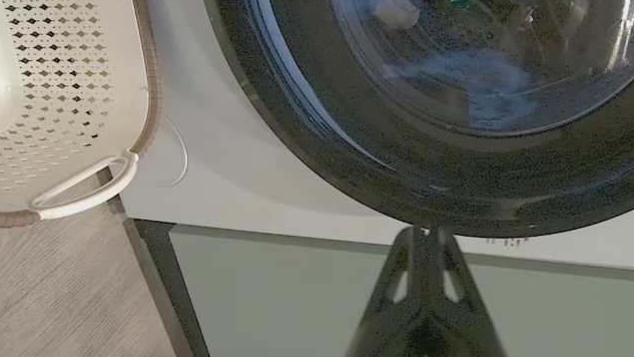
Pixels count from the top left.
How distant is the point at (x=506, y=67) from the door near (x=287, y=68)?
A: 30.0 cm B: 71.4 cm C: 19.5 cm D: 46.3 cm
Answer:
C: 19.5 cm
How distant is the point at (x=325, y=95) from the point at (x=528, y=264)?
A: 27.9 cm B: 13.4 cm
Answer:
A: 27.9 cm
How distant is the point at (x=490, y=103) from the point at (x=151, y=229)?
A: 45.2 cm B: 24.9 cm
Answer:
A: 45.2 cm
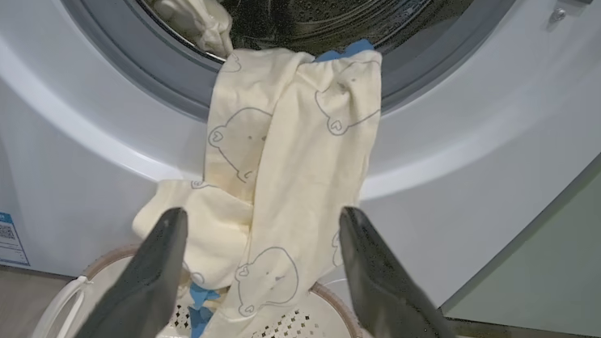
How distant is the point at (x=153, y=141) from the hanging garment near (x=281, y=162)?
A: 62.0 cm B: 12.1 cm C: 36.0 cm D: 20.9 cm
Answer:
B: 12.1 cm
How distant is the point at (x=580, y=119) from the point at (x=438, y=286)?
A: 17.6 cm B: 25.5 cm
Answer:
B: 25.5 cm
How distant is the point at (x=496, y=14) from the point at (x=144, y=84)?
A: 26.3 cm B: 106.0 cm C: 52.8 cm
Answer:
A: 26.3 cm
